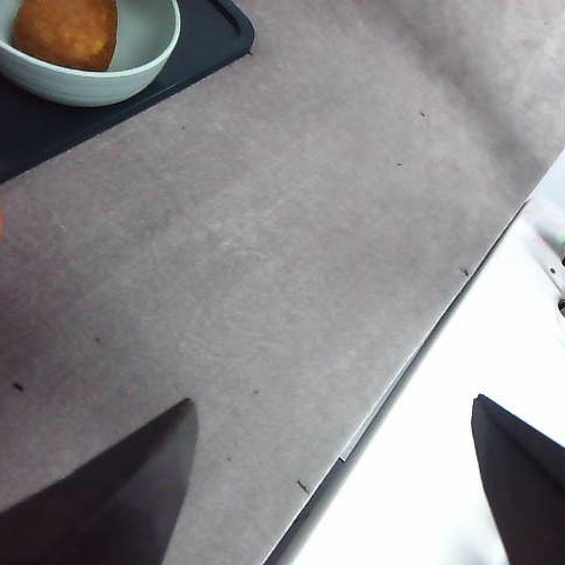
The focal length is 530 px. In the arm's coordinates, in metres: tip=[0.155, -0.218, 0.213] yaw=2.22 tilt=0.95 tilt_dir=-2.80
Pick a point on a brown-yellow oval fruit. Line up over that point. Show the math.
Brown-yellow oval fruit: pixel (61, 32)
Where the gripper would land: (193, 518)
Error right in the picture ≈ -0.118 m
Error up in the picture ≈ 0.245 m
Picture right, in the arm's axes = (cos(yaw), sin(yaw)) = (cos(2.22), sin(2.22)) = (-0.605, 0.797)
Picture up, in the arm's axes = (-sin(yaw), cos(yaw)) = (-0.797, -0.605)
Move = error right · picture right + error up · picture up = -0.118 · (-0.605, 0.797) + 0.245 · (-0.797, -0.605) = (-0.124, -0.242) m
Target = tip + move = (0.155, -0.218) + (-0.124, -0.242) = (0.031, -0.460) m
Distance to move = √((-0.124)² + (-0.242)²) = 0.272 m
Already lined up (within 0.02 m)? 0.272 ≥ 0.02, so no
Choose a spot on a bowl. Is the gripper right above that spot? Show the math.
Bowl: pixel (147, 22)
Where the gripper would land: (193, 518)
Error right in the picture ≈ -0.077 m
Error up in the picture ≈ 0.292 m
Picture right, in the arm's axes = (cos(yaw), sin(yaw)) = (cos(2.22), sin(2.22)) = (-0.605, 0.797)
Picture up, in the arm's axes = (-sin(yaw), cos(yaw)) = (-0.797, -0.605)
Move = error right · picture right + error up · picture up = -0.077 · (-0.605, 0.797) + 0.292 · (-0.797, -0.605) = (-0.186, -0.238) m
Target = tip + move = (0.155, -0.218) + (-0.186, -0.238) = (-0.031, -0.456) m
Distance to move = √((-0.186)² + (-0.238)²) = 0.302 m
Lined up (within 0.02 m)? 0.302 ≥ 0.02, so no
